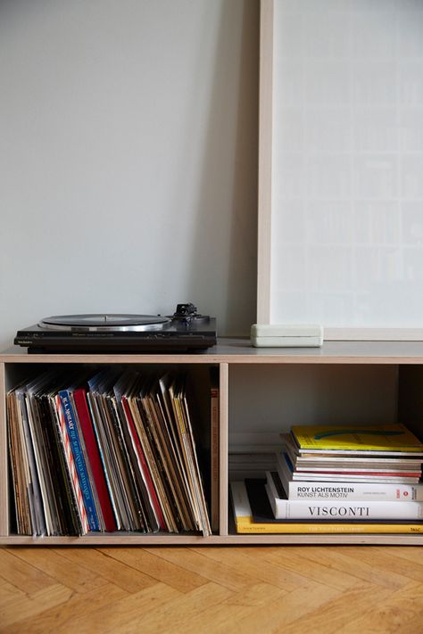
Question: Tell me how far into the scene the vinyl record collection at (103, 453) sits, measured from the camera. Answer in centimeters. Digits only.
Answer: 215

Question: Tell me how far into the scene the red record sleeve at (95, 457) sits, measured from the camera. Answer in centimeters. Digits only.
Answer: 215

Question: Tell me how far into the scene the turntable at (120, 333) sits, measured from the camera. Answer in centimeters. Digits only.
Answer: 210

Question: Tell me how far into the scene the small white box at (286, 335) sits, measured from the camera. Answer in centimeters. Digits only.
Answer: 222

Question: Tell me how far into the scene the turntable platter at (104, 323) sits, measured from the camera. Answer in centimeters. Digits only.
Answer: 214

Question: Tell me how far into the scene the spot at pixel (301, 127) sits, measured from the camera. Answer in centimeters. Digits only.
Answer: 237

